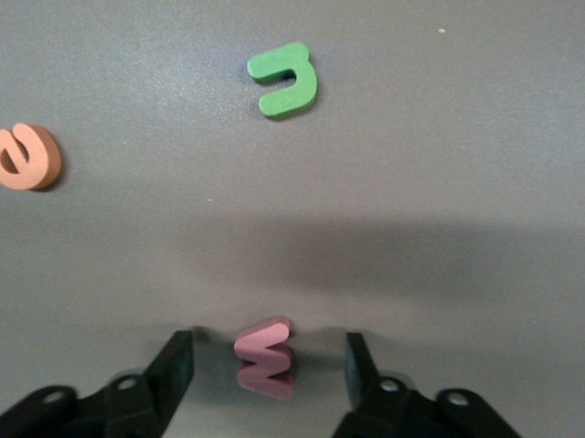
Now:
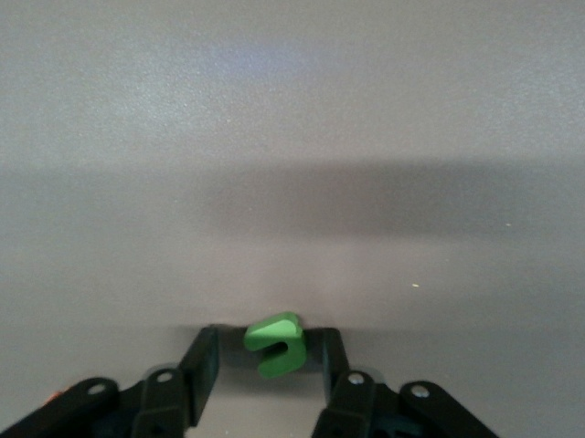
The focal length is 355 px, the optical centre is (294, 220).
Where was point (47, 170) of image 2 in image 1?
out of view
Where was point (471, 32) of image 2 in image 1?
out of view
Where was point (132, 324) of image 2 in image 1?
[120, 51]
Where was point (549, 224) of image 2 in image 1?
out of view
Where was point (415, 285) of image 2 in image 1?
[439, 33]
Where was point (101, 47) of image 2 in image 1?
out of view
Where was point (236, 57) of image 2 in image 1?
out of view
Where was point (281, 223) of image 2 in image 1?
out of view
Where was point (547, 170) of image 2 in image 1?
out of view
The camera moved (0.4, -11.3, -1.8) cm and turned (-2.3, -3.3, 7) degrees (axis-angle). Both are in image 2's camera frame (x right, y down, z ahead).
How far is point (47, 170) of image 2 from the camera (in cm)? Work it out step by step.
Same point in image 1: out of view, so can't triangulate
Depth by eye ~ 15.0 cm
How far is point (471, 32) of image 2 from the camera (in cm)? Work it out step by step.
Same point in image 1: out of view, so can't triangulate
Depth by eye ~ 12.9 cm
